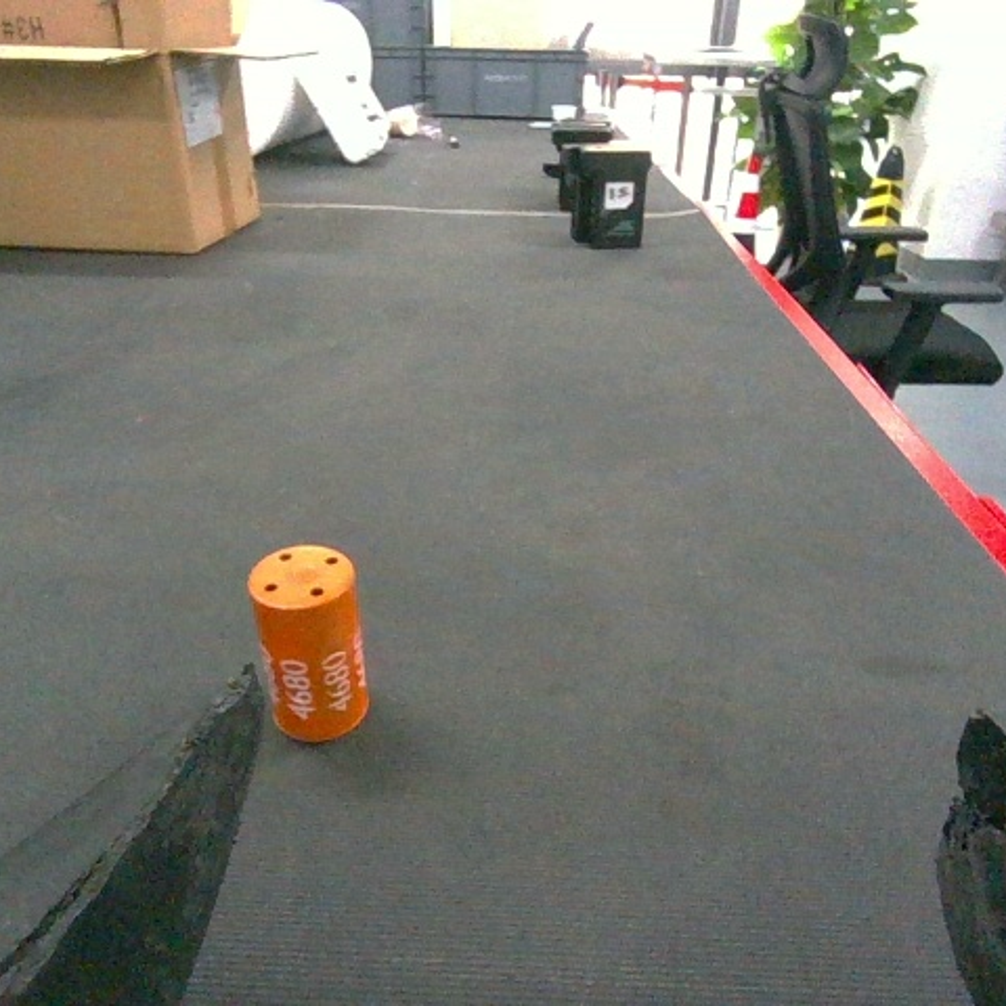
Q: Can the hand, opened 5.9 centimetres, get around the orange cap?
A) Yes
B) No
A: A
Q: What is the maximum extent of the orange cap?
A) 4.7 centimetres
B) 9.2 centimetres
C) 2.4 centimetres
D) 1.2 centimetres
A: B
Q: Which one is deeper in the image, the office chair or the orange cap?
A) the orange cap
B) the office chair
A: B
